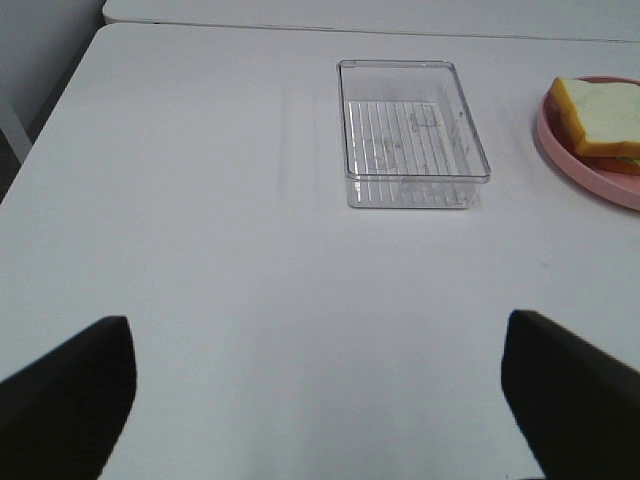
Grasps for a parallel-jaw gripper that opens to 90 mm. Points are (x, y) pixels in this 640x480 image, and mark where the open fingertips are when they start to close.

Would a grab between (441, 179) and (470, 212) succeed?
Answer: Yes

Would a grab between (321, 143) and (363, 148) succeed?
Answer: Yes

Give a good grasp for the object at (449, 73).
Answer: [[432, 116], [468, 96]]

